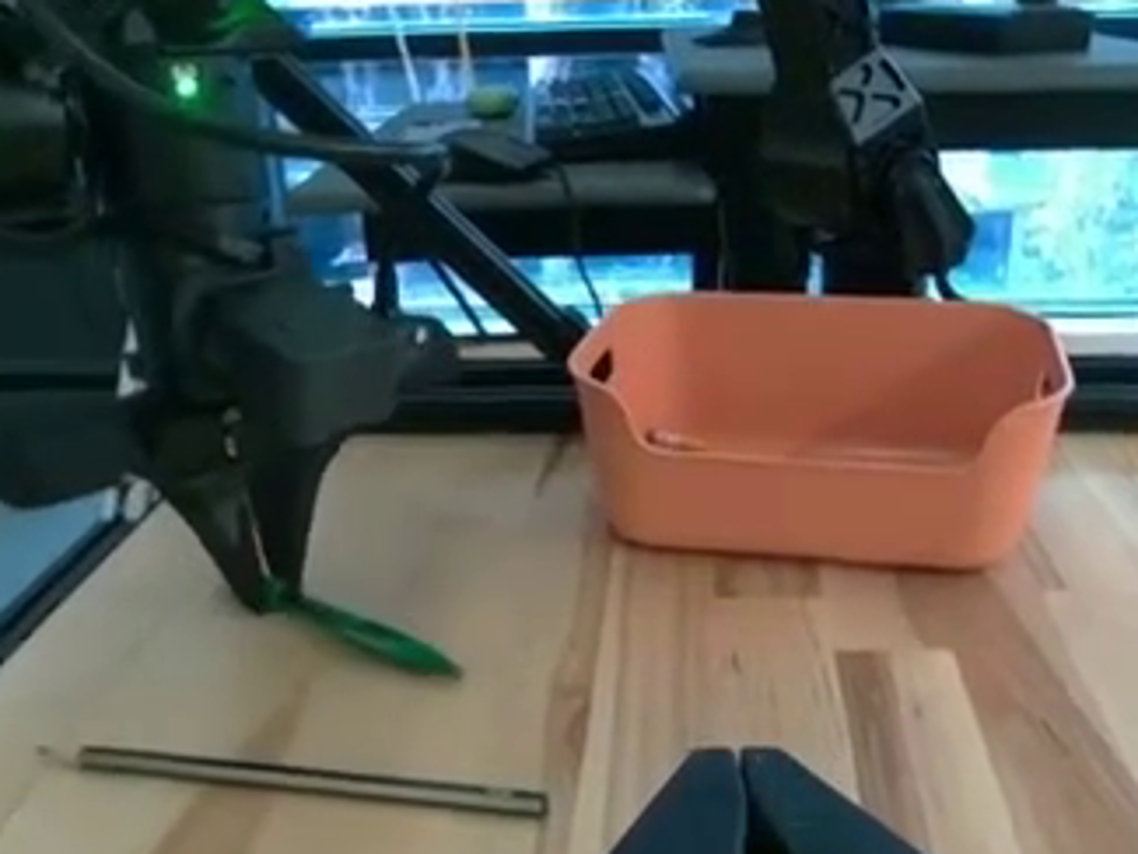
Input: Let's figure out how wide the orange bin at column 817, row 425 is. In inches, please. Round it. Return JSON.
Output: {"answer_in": 7}
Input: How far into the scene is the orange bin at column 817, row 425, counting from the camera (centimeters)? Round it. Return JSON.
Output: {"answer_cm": 58}
